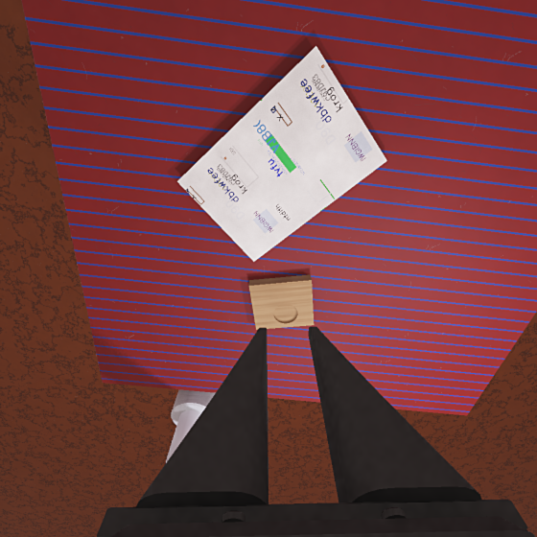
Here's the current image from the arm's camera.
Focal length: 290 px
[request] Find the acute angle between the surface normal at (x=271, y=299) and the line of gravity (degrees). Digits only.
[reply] 0
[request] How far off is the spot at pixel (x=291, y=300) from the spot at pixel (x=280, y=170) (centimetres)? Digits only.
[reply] 20.0
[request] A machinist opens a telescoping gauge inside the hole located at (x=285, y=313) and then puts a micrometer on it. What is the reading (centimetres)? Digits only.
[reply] 3.9
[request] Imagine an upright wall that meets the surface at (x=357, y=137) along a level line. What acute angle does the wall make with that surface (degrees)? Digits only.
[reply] 90
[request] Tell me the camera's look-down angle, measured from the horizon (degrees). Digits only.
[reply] 62
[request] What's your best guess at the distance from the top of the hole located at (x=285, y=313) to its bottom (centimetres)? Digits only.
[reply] 0.4
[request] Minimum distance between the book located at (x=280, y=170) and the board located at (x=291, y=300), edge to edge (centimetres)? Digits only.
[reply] 3.9
